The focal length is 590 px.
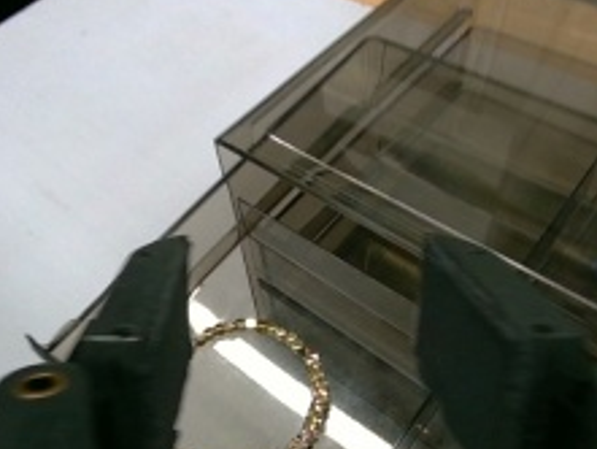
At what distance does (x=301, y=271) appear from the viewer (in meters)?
0.175

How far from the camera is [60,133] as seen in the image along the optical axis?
1.053 feet

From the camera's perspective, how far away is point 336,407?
0.215 m

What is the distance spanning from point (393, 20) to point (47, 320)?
0.604ft

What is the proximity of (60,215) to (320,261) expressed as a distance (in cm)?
17.4

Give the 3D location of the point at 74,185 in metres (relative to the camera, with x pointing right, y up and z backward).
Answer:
(-0.116, 0.020, -0.296)

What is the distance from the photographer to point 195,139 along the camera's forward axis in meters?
0.310

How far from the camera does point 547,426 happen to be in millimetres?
74

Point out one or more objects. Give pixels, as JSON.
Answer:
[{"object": "gold bracelet", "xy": [257, 404]}]

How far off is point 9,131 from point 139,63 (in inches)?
3.41

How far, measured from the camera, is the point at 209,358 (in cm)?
23.1

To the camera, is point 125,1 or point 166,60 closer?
point 166,60

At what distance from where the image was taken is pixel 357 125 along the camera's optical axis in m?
0.199

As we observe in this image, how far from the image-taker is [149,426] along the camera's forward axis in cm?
7.1

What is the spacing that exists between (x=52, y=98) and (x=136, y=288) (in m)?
0.296

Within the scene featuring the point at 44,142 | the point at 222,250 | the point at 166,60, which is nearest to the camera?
the point at 222,250

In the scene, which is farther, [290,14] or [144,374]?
[290,14]

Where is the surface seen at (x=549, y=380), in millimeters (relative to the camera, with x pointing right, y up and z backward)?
(30, -19, -72)
